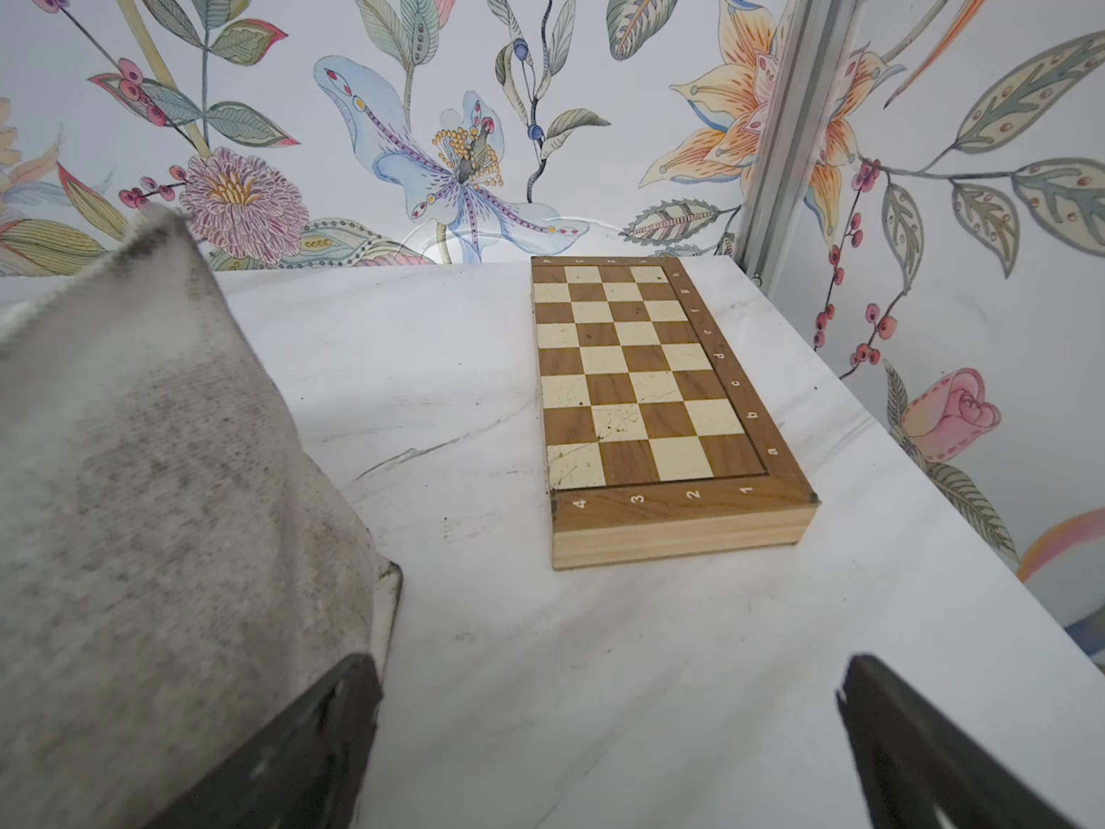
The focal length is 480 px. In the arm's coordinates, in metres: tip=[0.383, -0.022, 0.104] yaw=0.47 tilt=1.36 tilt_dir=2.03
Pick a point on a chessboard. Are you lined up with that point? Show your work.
Chessboard: pixel (673, 470)
Where the gripper would land if lowered vertically: (587, 827)
Offset right in the image: about 0.033 m
Offset up in the image: about 0.119 m
Image right, in the arm's axes = (cos(yaw), sin(yaw)) = (cos(0.47), sin(0.47)) = (0.892, 0.453)
Image up, in the arm's axes = (-sin(yaw), cos(yaw)) = (-0.453, 0.892)
Move = offset right * image right + offset up * image up = 0.033 * (0.892, 0.453) + 0.119 * (-0.453, 0.892) = (-0.024, 0.121) m
Target = tip + move = (0.383, -0.022) + (-0.024, 0.121) = (0.359, 0.099) m
Distance to move = sqrt((-0.024)^2 + 0.121^2) = 0.123 m
Lined up (within 0.02 m)? 0.123 >= 0.02, so no
